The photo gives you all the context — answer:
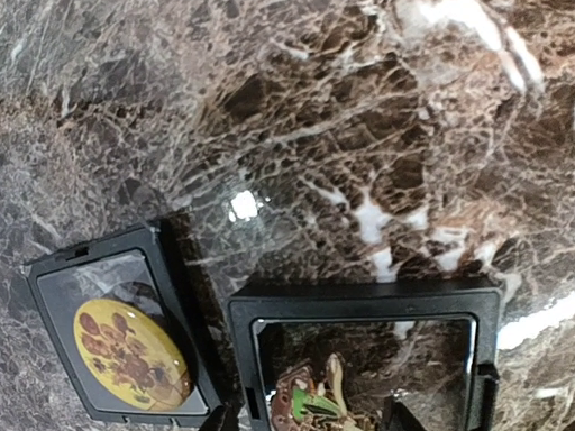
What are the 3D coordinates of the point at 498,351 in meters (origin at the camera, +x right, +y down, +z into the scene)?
(0.055, 0.035, 0.086)

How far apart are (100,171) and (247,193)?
0.170 feet

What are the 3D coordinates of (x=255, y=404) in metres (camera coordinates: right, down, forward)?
(-0.010, 0.056, 0.105)

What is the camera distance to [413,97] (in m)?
0.086

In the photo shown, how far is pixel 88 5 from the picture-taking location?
0.104 m

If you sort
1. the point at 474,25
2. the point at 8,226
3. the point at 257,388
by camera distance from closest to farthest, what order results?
the point at 474,25, the point at 257,388, the point at 8,226

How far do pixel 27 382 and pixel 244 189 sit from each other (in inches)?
6.39

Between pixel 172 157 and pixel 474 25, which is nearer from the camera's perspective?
pixel 474 25

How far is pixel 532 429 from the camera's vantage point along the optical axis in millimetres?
93

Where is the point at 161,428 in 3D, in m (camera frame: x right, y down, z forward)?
(-0.050, 0.084, 0.131)

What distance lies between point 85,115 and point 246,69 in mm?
58

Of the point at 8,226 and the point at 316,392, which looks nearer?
the point at 316,392

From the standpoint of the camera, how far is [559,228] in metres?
0.082

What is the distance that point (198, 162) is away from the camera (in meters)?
0.104

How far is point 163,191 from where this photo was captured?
0.357 feet

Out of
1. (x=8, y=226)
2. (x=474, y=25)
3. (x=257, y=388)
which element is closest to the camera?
(x=474, y=25)

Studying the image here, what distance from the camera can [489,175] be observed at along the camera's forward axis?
0.085 metres

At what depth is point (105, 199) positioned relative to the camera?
11.5 cm

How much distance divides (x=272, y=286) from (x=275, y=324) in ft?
0.034

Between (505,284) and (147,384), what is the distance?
4.27 inches

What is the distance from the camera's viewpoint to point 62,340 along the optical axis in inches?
4.77

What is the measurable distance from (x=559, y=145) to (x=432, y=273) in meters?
0.047
